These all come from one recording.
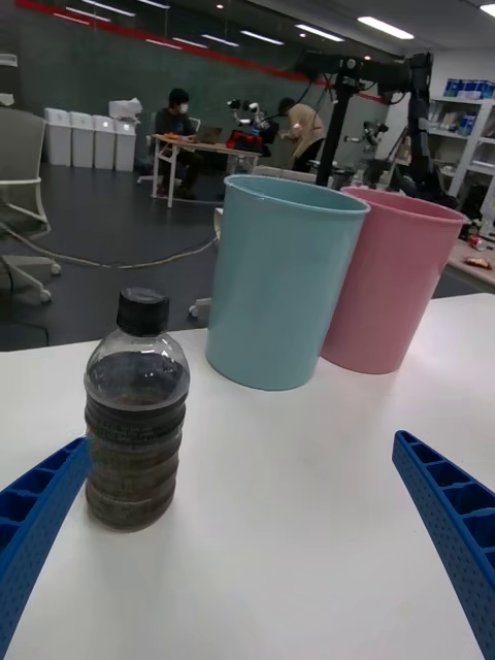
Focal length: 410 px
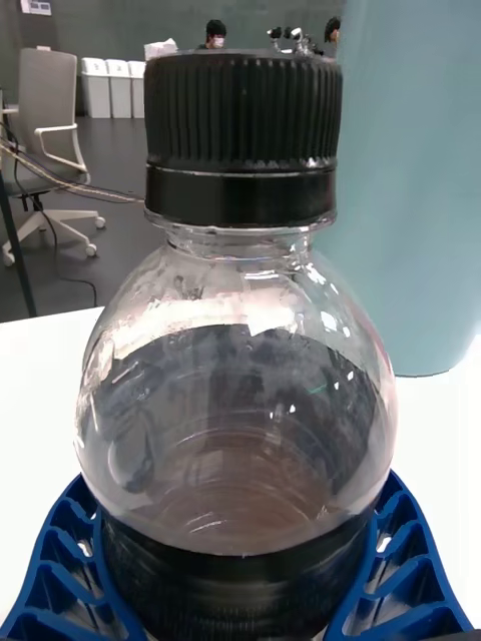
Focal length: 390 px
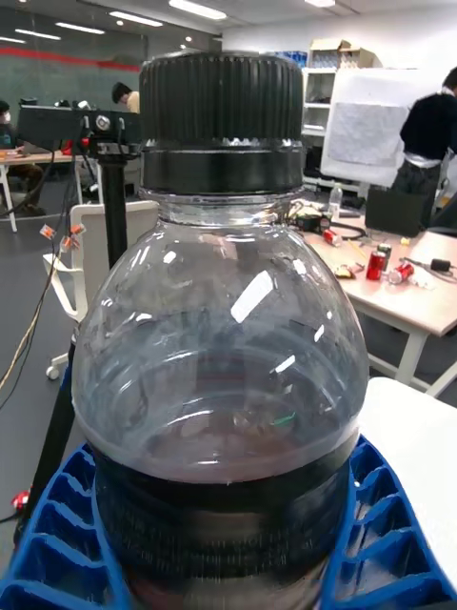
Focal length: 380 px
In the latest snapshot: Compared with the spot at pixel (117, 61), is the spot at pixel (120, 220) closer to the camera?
Yes.
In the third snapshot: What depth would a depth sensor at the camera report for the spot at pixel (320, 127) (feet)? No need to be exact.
Approx. 21 ft.
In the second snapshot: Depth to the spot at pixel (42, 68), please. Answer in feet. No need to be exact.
Approx. 6 ft.
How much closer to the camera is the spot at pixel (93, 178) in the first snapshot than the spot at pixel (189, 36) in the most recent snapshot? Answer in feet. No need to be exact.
6 ft.
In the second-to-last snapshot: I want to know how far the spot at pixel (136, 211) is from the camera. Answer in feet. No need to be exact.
Approx. 9 ft.
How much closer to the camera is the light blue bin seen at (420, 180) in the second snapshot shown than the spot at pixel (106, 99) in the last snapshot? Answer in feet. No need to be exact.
21 ft.
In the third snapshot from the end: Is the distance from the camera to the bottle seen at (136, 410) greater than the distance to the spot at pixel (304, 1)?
No.
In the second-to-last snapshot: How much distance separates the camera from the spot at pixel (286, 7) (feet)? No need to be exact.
Approx. 20 ft.
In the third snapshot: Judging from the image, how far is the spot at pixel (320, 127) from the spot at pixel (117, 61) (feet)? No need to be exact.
Approx. 12 ft.
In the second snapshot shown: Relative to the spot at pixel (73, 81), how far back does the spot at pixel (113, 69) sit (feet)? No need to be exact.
Approx. 11 ft.
